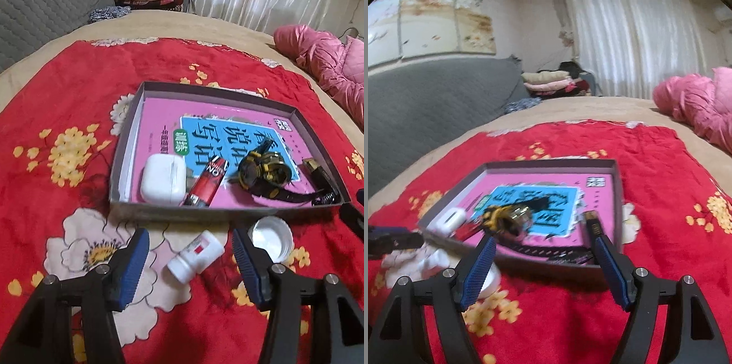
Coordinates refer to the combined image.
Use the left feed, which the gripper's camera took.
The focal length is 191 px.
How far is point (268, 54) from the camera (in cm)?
69.4
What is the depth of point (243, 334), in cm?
13.1
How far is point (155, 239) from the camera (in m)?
0.171
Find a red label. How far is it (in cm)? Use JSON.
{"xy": [198, 249], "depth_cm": 15.1}
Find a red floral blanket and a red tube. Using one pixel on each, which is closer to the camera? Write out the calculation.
Red floral blanket: pixel (38, 95), depth ≈ 24.3 cm
Red tube: pixel (208, 182), depth ≈ 20.1 cm
Compare the depths: 20.1 < 24.3
Closer to the camera: red tube
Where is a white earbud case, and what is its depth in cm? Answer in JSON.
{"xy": [162, 182], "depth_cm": 18.0}
